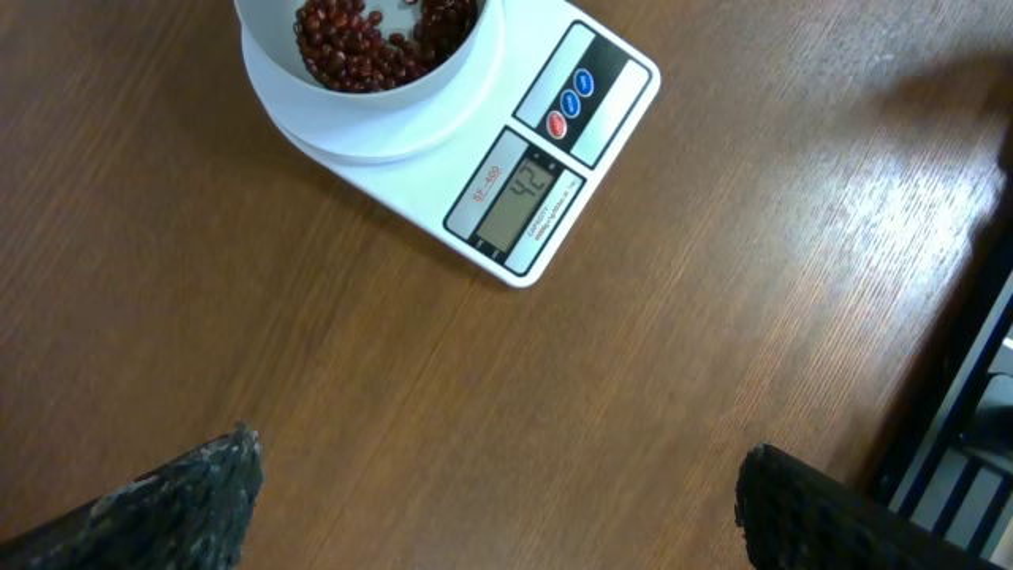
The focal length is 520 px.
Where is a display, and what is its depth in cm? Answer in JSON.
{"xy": [529, 184], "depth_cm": 29.1}
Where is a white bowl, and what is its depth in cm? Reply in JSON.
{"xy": [399, 22], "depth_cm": 27.2}
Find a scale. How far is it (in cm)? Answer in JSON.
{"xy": [483, 160], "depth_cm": 28.8}
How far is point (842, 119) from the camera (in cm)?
30.7
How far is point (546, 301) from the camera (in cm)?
30.6
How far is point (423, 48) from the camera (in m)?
0.26
